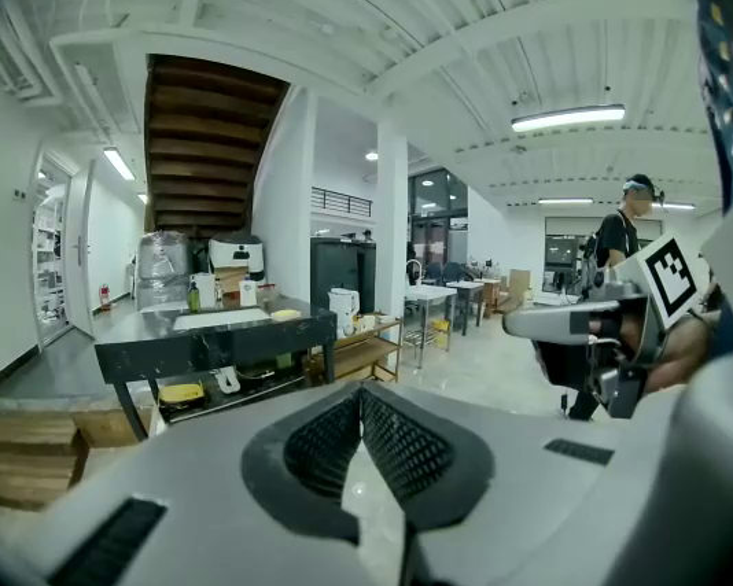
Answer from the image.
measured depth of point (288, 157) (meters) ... 1.6
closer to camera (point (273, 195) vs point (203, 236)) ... point (273, 195)
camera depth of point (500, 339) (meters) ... 2.8
